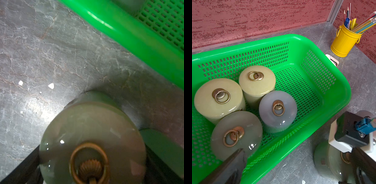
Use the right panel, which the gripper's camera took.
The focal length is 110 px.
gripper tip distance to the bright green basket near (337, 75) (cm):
27.1
